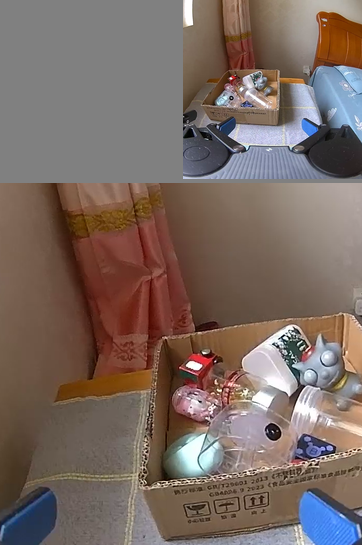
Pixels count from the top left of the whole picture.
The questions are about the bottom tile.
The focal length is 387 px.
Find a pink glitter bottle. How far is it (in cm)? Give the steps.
Pixel: (198, 403)
Opposite edges: (188, 418), (202, 389)
Size in the image = √((202 − 188)² + (418 − 389)²) = 32 px
Actual size ≈ 3.5 cm
Depth = focal length × actual size ÷ size in the image = 387 × 3.5 ÷ 32 = 42.3 cm
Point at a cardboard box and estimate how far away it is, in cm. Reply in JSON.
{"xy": [286, 503], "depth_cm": 30.0}
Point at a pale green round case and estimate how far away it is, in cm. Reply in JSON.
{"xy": [191, 460], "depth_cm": 35.0}
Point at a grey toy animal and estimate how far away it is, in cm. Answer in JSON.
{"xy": [328, 374], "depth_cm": 37.6}
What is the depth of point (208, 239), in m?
1.10
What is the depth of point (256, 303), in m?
1.22
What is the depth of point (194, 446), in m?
0.36
